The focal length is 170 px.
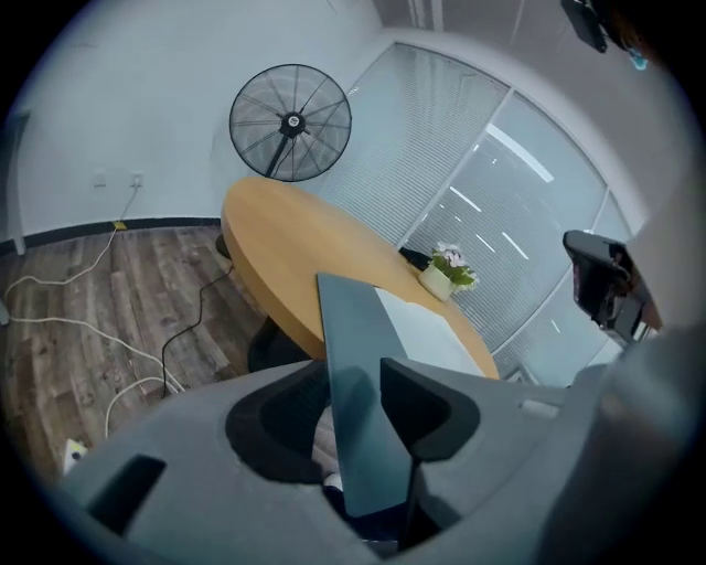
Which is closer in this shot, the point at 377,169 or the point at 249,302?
the point at 249,302

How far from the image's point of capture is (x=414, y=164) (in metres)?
0.969

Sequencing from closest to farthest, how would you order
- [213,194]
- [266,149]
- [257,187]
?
[257,187] < [266,149] < [213,194]

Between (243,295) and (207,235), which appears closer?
(243,295)

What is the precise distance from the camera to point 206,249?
0.994 m

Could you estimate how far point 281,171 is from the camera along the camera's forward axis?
101.1 cm

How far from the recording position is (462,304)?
1.030 m

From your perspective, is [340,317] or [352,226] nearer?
[340,317]

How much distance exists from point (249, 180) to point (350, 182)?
963 millimetres

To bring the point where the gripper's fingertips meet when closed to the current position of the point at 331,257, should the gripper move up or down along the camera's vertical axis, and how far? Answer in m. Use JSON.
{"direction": "up", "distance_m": 0.085}

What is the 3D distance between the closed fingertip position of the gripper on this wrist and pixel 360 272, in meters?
0.190

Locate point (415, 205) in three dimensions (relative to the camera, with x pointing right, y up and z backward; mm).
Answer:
(425, 483, -1026)

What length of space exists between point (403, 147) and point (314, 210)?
0.988m

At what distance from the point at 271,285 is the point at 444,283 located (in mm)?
534

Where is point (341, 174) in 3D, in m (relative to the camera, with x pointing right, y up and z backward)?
(-0.081, 0.789, -1.155)

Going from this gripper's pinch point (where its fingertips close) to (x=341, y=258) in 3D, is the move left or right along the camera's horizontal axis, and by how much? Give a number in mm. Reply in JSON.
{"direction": "left", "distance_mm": 26}

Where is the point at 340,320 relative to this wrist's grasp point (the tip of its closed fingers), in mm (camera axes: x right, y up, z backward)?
(-19, 14, -37)

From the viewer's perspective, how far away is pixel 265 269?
0.145 m

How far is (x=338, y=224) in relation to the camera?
495mm

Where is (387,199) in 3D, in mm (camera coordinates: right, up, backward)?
(249, 547, -1080)

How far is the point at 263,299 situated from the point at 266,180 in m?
0.476

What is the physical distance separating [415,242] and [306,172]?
90.8cm

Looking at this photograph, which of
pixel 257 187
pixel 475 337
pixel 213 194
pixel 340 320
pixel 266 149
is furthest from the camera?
pixel 213 194

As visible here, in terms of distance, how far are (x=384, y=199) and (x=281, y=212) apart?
0.974 metres

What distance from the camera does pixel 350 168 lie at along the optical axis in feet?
3.680

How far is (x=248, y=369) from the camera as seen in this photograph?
65.8 centimetres

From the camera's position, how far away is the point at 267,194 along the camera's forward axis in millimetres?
327
